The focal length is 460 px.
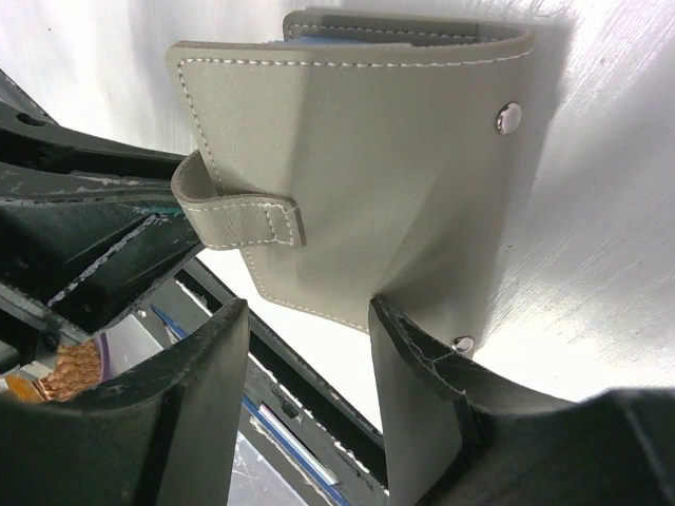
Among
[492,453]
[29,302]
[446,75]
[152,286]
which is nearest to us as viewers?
[492,453]

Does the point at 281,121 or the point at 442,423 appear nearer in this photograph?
the point at 442,423

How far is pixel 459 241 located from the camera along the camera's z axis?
118 millimetres

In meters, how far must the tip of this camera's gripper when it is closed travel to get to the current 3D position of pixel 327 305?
0.010

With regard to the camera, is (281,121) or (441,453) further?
(281,121)

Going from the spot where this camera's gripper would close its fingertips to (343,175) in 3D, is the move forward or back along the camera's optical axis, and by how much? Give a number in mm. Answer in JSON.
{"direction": "back", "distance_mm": 39}

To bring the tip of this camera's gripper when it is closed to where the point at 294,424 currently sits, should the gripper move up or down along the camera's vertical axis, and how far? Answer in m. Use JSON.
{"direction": "down", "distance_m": 0.092}

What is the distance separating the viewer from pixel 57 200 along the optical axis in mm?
135

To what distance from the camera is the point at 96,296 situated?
0.550ft

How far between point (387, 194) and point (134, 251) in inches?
4.06

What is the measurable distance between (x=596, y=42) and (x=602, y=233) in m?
0.043

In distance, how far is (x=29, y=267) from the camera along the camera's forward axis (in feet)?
0.488

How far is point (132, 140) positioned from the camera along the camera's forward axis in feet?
0.805

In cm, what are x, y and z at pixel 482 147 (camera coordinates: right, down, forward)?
(3.0, -2.2, 9.7)

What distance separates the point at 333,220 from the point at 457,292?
0.136ft

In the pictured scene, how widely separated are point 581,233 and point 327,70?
73 millimetres

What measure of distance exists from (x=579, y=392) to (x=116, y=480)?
13.0cm

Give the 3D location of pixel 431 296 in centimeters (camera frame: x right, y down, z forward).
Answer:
(2.7, 1.3, 13.5)

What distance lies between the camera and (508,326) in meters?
0.142

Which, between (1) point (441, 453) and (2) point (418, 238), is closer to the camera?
(1) point (441, 453)

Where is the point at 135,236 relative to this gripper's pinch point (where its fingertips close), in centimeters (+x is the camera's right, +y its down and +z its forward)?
(-6.3, -2.3, 1.1)

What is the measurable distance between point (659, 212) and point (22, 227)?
17.9cm

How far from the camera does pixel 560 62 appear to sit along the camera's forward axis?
0.098m

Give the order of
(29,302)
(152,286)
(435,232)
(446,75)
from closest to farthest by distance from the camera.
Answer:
(446,75) → (435,232) → (29,302) → (152,286)

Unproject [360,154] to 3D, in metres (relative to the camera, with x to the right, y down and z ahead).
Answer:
(0.005, -0.022, 0.104)

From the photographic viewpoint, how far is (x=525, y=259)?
127mm

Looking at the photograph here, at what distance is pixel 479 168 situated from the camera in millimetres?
101
